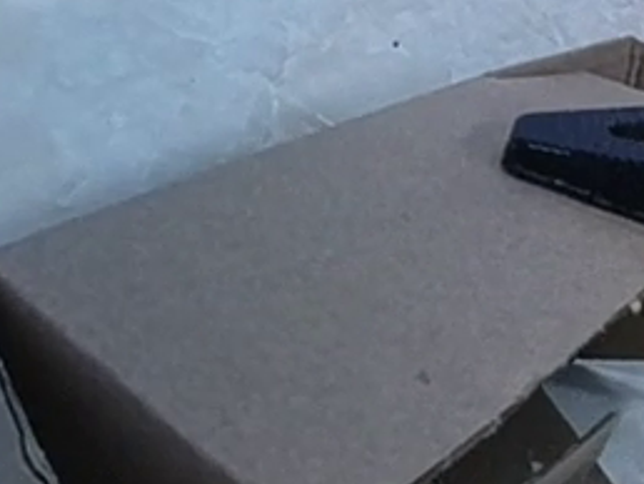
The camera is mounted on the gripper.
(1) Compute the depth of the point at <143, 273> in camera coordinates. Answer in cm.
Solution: Roughly 9.9 centimetres from the viewpoint.
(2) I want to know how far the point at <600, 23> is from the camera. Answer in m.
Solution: I'd say 0.355 metres.
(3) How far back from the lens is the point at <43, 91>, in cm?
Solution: 24.0 centimetres or so.
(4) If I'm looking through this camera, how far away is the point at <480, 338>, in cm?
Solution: I'd say 9.1 centimetres.
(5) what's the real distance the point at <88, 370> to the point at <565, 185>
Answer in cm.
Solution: I'd say 7.0 centimetres.
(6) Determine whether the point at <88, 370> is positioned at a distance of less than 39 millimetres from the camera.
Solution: no
